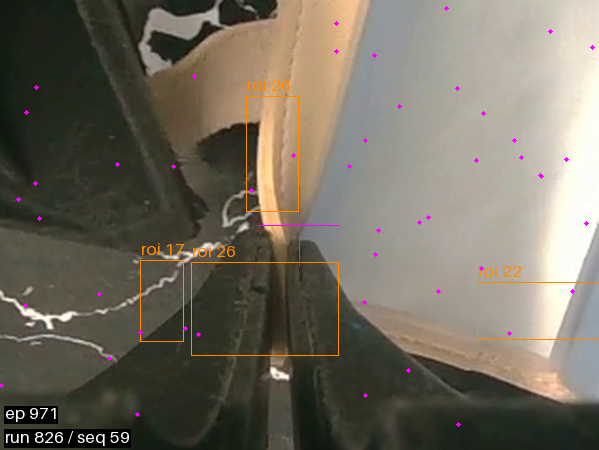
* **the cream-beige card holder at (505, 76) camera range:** 15 cm
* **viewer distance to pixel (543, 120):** 15 cm
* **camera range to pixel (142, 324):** 20 cm
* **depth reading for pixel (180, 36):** 19 cm
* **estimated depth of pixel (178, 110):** 15 cm
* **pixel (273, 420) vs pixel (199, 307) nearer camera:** Pixel (199, 307)
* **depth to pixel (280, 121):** 14 cm
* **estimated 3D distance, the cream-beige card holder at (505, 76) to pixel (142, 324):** 11 cm
